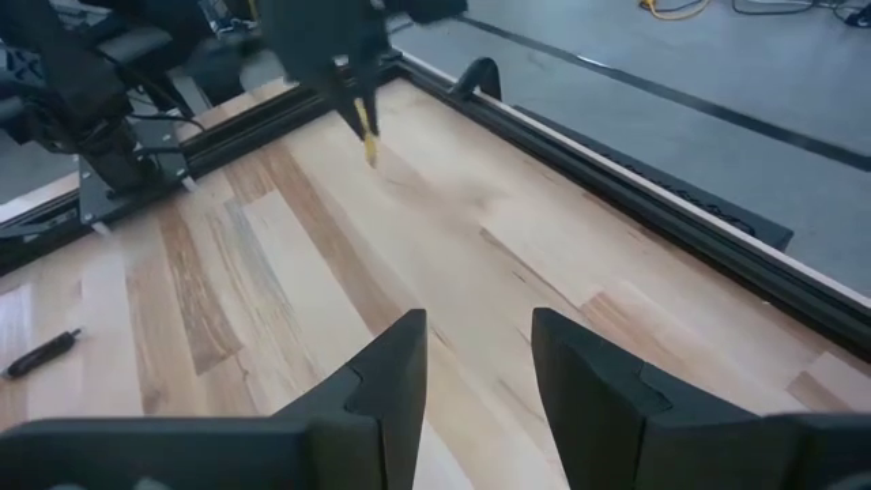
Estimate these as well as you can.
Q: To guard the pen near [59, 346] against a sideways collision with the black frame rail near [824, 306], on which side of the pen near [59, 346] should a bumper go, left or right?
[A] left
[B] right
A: [B] right
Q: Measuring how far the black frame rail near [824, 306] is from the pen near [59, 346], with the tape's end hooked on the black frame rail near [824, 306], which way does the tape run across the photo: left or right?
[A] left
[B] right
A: [A] left
